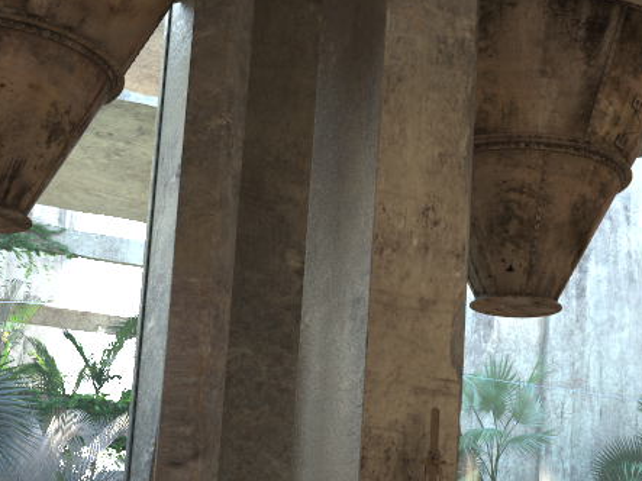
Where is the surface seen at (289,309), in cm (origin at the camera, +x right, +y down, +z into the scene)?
(-28, 61, 1111)

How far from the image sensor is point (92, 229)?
25.9 metres

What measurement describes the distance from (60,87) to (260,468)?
3.65 meters

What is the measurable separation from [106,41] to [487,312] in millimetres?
4247

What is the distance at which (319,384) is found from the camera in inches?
313

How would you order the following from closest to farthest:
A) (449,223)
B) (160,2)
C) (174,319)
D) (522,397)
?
1. (449,223)
2. (174,319)
3. (160,2)
4. (522,397)

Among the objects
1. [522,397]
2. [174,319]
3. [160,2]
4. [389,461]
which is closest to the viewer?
[389,461]

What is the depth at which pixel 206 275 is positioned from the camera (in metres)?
8.64

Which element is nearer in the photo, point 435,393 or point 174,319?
point 435,393

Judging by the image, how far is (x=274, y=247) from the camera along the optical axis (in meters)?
11.2

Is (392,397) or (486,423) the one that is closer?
(392,397)

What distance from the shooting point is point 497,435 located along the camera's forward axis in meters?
50.2

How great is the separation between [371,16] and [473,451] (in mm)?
46193

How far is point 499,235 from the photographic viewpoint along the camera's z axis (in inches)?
435

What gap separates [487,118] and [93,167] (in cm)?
4210

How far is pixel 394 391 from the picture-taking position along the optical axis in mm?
7384

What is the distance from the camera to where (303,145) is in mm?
11508

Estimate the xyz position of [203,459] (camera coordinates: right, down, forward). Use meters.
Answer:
(-0.78, 1.46, 8.36)

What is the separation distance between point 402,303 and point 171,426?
1927 mm

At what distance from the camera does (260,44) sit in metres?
11.6

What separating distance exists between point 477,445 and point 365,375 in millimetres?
45974

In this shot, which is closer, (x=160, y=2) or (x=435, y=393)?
(x=435, y=393)

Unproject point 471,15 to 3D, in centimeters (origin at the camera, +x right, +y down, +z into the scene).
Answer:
(95, -141, 819)
